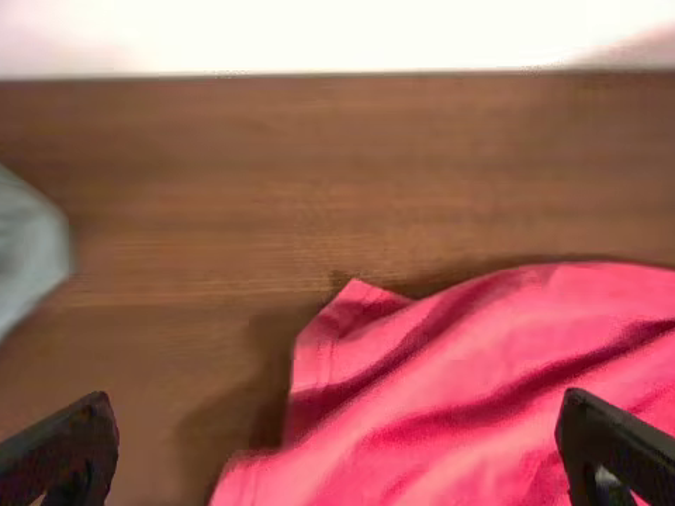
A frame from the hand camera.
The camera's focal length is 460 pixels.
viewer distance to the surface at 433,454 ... 23 cm.
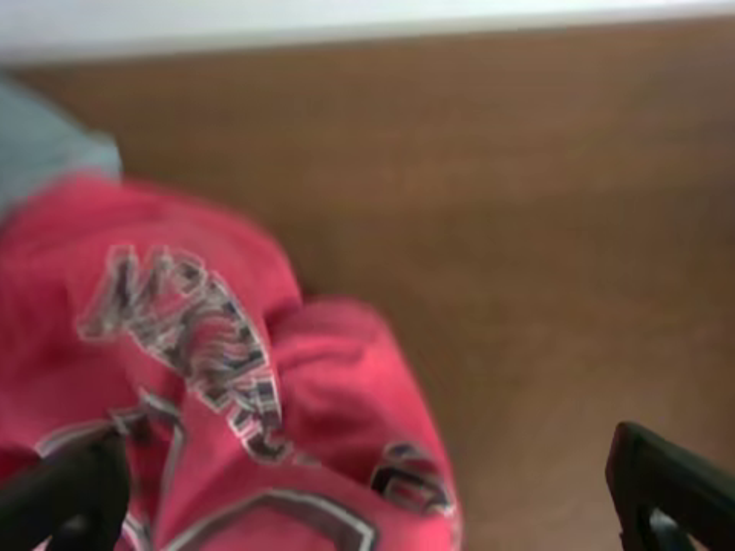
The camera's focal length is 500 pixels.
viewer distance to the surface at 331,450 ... 20 cm.
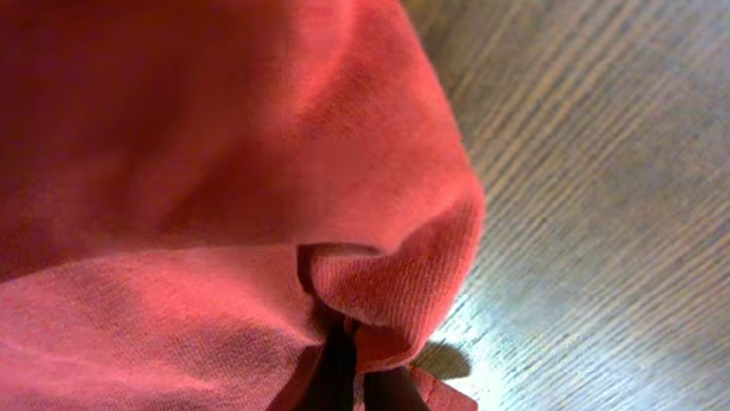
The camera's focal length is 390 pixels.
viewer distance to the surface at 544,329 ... 9 cm.
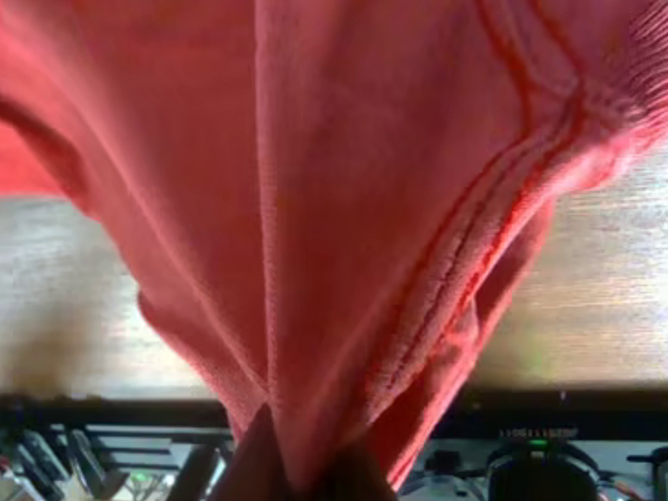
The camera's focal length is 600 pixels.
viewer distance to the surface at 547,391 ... 37 cm.
